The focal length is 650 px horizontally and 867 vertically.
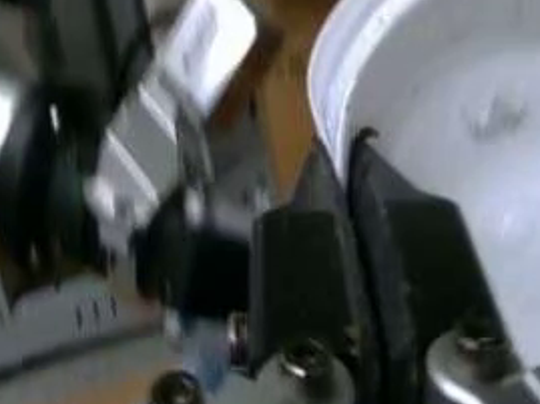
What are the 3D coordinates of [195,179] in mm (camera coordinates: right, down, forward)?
(-28, -7, 248)

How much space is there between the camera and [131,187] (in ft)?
0.793

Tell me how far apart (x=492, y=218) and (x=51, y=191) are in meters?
0.174

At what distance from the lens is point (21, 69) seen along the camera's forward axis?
271 millimetres

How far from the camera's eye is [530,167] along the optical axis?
147mm

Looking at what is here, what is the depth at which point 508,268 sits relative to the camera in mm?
146

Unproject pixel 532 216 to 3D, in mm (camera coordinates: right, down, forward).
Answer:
(60, 2, 146)

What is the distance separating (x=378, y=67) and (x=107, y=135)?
0.137 meters

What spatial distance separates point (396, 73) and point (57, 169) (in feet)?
0.507

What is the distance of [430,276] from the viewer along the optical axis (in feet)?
0.338

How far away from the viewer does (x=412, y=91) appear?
15.2cm

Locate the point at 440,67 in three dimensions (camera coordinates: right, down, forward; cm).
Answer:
(4.0, -2.4, 15.2)

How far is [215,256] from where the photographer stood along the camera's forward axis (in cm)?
23.0

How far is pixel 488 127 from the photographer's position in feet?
0.492

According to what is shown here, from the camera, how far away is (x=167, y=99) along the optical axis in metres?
0.249
